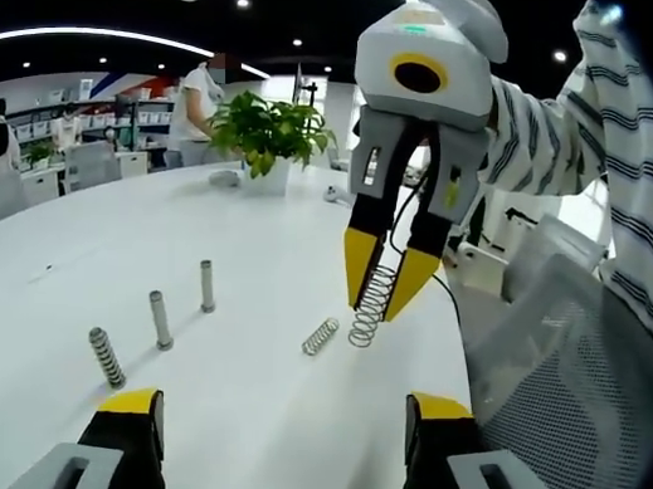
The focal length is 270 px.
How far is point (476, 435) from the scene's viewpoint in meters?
0.06

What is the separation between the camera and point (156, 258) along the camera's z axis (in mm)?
342

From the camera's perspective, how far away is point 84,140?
323.4cm

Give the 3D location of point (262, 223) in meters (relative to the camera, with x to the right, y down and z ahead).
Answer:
(-0.136, -0.047, 0.558)

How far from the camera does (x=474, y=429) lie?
0.220 ft

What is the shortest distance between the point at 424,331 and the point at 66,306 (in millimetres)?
445

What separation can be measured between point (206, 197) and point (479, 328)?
1036mm

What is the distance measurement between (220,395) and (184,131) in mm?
1503

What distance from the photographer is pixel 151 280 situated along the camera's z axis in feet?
0.94

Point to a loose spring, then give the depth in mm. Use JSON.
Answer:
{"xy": [318, 335], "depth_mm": 253}

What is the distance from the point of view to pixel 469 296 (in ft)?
3.58

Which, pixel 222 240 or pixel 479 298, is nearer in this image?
pixel 222 240

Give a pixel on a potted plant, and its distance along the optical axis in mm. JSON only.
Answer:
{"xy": [269, 132], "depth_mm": 708}

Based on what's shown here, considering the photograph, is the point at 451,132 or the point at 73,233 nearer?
the point at 451,132

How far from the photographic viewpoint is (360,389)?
20.6cm

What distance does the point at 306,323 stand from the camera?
277mm

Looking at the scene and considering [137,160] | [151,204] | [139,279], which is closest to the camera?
[139,279]

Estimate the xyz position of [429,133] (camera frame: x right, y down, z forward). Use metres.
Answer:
(0.068, -0.072, 0.153)

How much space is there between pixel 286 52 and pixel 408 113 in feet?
19.16
